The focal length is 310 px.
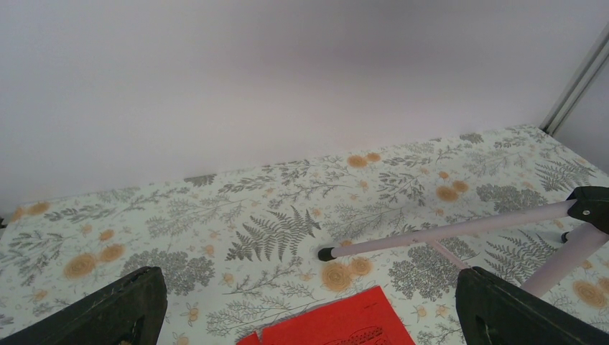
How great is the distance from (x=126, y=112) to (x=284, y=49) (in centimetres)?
25.7

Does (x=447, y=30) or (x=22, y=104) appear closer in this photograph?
(x=22, y=104)

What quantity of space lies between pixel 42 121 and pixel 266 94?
0.33m

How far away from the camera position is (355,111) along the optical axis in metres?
0.59

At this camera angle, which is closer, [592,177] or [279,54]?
[279,54]

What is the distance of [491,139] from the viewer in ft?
2.37

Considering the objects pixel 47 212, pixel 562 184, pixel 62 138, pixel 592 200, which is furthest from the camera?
pixel 562 184

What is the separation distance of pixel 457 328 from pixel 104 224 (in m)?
0.54

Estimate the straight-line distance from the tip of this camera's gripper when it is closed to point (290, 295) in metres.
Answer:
0.35

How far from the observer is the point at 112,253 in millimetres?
456

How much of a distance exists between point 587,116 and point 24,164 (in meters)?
1.11

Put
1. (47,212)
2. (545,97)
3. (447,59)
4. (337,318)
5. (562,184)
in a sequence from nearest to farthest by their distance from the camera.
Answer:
(337,318)
(47,212)
(447,59)
(562,184)
(545,97)

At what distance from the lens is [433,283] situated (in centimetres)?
44.2

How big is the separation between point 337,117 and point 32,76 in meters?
0.46

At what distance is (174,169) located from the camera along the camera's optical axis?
0.56 m

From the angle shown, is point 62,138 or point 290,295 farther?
point 62,138

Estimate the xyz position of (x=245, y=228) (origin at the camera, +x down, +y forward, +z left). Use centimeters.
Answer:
(9.1, 50.1, 9.7)

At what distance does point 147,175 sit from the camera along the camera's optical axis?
55.2 centimetres

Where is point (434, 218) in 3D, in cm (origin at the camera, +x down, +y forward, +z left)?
(8.0, 53.5, -22.3)

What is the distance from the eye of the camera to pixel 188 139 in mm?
528

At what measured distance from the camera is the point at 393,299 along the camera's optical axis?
1.386 feet

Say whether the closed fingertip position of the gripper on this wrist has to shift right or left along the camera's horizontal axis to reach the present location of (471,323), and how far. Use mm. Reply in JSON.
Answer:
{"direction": "right", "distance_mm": 44}

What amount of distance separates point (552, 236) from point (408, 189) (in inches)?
9.53

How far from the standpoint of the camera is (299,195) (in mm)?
561

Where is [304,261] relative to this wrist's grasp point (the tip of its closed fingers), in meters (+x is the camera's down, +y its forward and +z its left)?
(0.099, 0.366, 0.004)

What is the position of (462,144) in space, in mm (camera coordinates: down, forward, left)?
(-61, 701, -354)

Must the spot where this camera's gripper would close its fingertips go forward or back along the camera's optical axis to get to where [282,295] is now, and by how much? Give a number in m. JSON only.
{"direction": "forward", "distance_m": 0.325}
